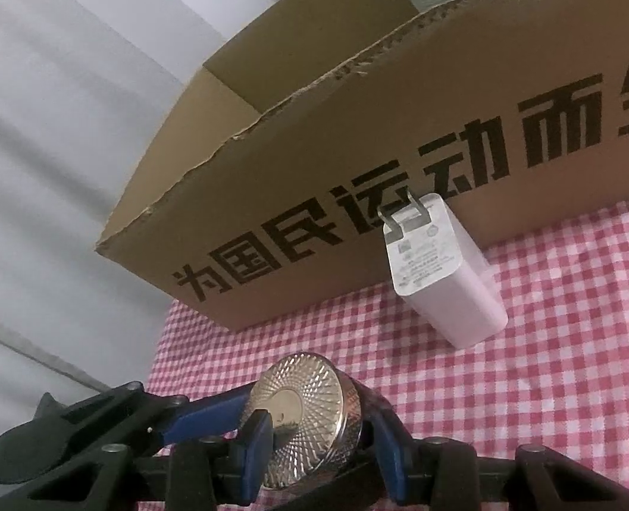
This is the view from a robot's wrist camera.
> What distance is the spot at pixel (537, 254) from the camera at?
Estimated at 17.2 cm.
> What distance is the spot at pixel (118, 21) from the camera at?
Estimated at 120.2 cm.
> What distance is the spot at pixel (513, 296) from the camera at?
Estimated at 17.0 cm.
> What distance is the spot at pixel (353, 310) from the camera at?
Estimated at 22.7 cm.
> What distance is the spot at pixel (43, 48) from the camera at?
Estimated at 102.4 cm.
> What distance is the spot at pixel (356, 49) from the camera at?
Estimated at 32.2 cm.
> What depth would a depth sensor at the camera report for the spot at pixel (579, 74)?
Depth: 11.4 cm.
